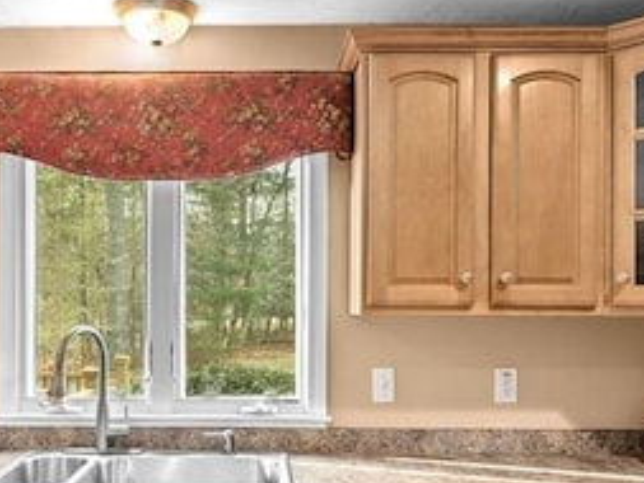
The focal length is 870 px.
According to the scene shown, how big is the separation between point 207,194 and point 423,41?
85cm

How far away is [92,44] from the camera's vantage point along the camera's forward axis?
9.21ft

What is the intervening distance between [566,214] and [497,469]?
0.74 meters

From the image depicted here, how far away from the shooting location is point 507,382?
9.24ft

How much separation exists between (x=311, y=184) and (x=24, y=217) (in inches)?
37.2

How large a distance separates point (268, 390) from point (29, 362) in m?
0.79

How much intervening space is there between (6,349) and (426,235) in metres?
1.37

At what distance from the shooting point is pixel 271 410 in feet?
9.09

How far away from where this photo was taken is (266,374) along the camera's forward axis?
2.84 m

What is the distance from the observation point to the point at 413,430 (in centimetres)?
277

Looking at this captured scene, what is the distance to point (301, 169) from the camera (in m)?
2.88

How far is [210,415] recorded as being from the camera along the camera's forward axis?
275 centimetres

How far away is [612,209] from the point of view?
8.25ft

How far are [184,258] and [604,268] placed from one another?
1276mm

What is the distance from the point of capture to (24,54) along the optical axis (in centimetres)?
278

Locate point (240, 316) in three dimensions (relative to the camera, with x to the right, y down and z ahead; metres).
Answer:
(-0.27, 0.25, 2.85)

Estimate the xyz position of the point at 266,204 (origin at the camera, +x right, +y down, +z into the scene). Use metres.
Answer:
(-0.19, -0.12, 2.89)

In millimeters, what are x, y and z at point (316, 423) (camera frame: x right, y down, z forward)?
(-20, 577, 2739)
